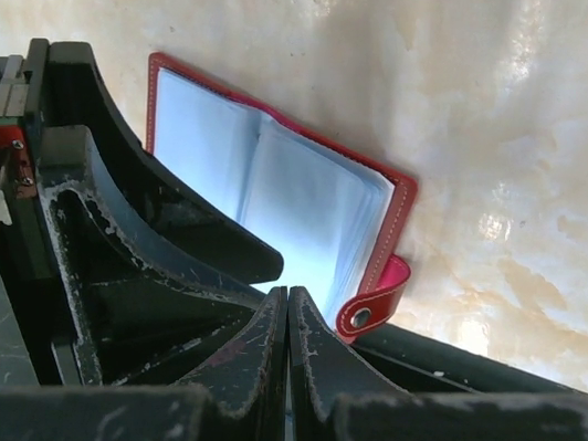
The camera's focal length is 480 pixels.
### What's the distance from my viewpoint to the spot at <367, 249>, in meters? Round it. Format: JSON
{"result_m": 0.22}

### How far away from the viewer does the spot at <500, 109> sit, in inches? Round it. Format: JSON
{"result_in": 7}

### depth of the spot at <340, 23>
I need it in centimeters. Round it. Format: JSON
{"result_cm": 19}

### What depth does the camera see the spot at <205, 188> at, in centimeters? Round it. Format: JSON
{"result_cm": 26}

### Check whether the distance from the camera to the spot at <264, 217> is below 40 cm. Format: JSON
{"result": true}

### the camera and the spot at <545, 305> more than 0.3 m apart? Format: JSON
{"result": false}

